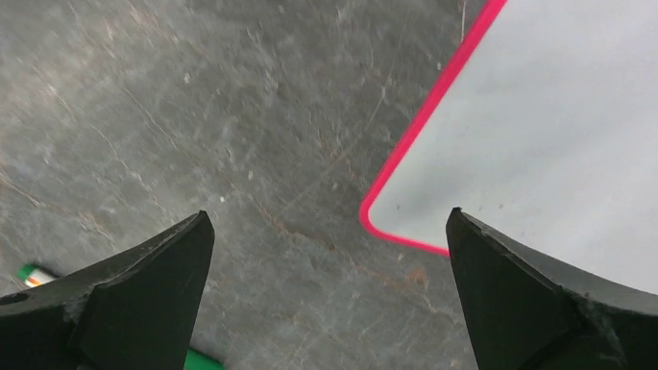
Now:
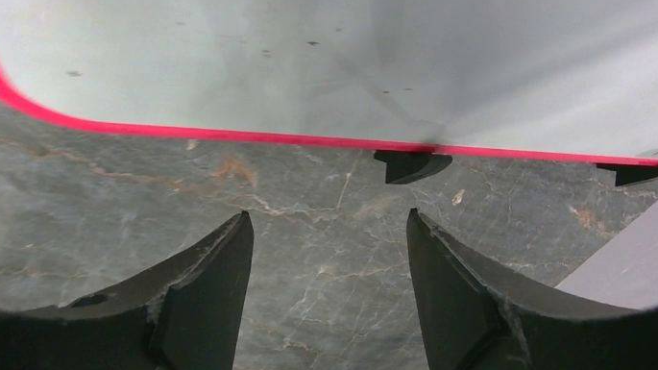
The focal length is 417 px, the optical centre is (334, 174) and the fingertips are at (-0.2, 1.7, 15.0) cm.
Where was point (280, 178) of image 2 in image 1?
[441, 287]
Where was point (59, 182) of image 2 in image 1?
[331, 266]
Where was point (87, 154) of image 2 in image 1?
[350, 252]
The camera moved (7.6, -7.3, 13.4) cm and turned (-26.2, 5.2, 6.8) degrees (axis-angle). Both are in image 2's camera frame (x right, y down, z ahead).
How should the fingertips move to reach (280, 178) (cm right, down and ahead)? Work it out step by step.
Match in image 1: (441, 287)
Lens distortion: small
With the camera's turn undone = (441, 287) rotated by (26.2, -5.2, -6.8) degrees = (401, 82)
Parallax in x = 401 − 280 = 121 px
Pixels from centre = 401 − 334 = 67 px
Depth = (focal length × move right − pixels from centre × move ahead) / parallax = (417 × 7.6 − 67 × 13.4) / 121 = (3169.2 − 897.8) / 121 = 2271.4 / 121 = 18.8 cm
Right of the camera = (x − centre x) × depth / focal length = (280 − 334) × 18.8 / 417 = -2.4 cm
Down from the camera = (y − centre y) × depth / focal length = (178 − 174) × 18.8 / 417 = 0.2 cm
From the fingertips = (right, down, depth) − fingertips = (-2.4, 0.2, 18.8) − (-0.2, 1.7, 15.0) = (-2.2, -1.5, 3.8) cm
Between the fingers? no
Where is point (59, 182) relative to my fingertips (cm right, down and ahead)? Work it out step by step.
Match in image 1: (331, 266)
Lens distortion: small
With the camera's turn undone = (331, 266) rotated by (26.2, -5.2, -6.8) degrees = (292, 74)
Parallax in x = 292 − 59 = 233 px
Pixels from centre = 292 − 334 = -42 px
Depth = (focal length × move right − pixels from centre × move ahead) / parallax = (417 × 7.6 − (-42) × 13.4) / 233 = (3169.2 − (-562.8)) / 233 = 3732 / 233 = 16.0 cm
Right of the camera = (x − centre x) × depth / focal length = (59 − 334) × 16.0 / 417 = -10.6 cm
Down from the camera = (y − centre y) × depth / focal length = (182 − 174) × 16.0 / 417 = 0.3 cm
From the fingertips = (right, down, depth) − fingertips = (-10.6, 0.3, 16.0) − (-0.2, 1.7, 15.0) = (-10.4, -1.4, 1.0) cm
Between the fingers? no
